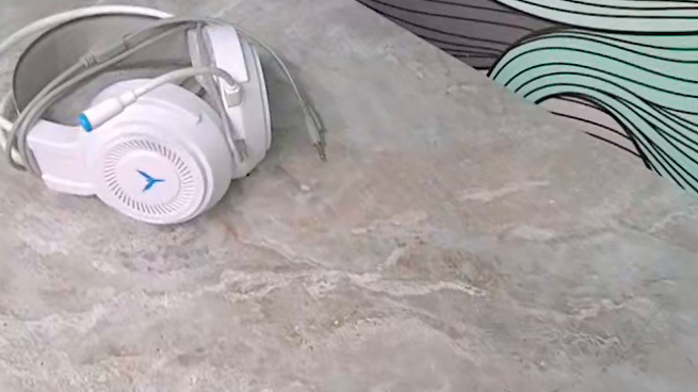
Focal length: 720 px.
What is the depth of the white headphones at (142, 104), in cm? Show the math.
Real size ≈ 18.1 cm
Edges: (17, 168), (261, 45)
Size in pixels = √((261 - 17)² + (168 - 45)²) = 273 px
Distance = focal length · real size / size in pixels = 720 · 18.1 / 273 = 47.7 cm
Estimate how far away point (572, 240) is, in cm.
53.2
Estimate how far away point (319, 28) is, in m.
0.665
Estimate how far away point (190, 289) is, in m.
0.474
